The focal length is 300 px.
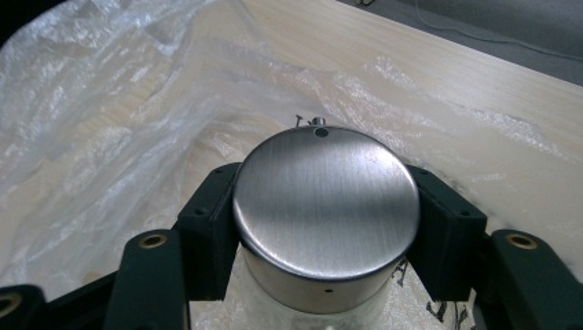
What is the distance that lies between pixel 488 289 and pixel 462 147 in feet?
0.257

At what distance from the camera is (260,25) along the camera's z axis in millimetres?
333

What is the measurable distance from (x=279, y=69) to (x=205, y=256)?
0.129 meters

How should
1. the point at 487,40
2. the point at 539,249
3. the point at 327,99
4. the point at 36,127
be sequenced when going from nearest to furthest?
the point at 539,249, the point at 36,127, the point at 327,99, the point at 487,40

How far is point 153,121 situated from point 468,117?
0.173m

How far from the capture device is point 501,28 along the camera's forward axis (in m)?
1.438

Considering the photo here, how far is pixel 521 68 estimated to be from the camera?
277mm

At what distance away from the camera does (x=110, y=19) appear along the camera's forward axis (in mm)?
129

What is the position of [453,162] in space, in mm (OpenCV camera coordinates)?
(73, -1, 133)

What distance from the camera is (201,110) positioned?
0.216 m

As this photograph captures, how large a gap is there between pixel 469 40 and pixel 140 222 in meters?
1.646

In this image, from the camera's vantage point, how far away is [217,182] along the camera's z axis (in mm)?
82

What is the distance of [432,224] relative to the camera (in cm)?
7.3

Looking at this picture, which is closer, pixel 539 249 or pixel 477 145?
pixel 539 249

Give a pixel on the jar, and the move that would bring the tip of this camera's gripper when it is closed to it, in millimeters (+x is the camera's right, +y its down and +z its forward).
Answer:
(323,220), offset (-2, 6, -46)

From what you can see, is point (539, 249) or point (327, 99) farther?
point (327, 99)

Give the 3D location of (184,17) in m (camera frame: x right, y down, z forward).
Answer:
(-0.051, -0.070, 0.142)

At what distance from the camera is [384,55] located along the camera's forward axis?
294mm
